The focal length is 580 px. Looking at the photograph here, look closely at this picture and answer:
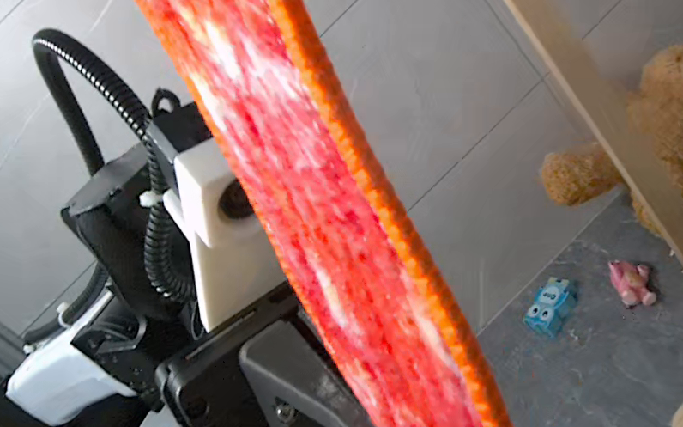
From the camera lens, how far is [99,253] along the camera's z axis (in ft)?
0.951

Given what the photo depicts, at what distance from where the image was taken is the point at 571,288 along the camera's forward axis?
2.355ft

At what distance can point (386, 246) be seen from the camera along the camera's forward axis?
0.119 m

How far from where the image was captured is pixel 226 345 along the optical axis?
228 mm

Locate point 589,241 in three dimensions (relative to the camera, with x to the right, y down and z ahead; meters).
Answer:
(0.346, 0.036, 0.761)

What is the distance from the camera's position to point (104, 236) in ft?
0.941

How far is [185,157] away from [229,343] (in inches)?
2.75

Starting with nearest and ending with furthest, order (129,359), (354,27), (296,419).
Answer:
(296,419), (129,359), (354,27)

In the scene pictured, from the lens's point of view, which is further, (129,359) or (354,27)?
(354,27)

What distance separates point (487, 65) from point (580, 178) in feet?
0.679

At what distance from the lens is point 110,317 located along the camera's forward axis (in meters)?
0.331

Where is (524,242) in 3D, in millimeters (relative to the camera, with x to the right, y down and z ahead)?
(282, 40, 854)

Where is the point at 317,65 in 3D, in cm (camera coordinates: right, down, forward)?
(-0.4, -2.6, 10.6)

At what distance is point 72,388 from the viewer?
423 mm

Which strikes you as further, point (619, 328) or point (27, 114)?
point (27, 114)

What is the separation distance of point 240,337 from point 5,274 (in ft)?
2.307

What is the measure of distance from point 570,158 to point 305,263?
59.4 cm

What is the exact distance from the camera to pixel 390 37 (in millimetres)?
752

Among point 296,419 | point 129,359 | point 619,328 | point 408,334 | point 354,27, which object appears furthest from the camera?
point 354,27

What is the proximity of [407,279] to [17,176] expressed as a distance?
0.777 m

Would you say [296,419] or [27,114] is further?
[27,114]

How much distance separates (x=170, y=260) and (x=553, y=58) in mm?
298

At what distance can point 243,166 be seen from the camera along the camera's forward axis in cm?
15.0
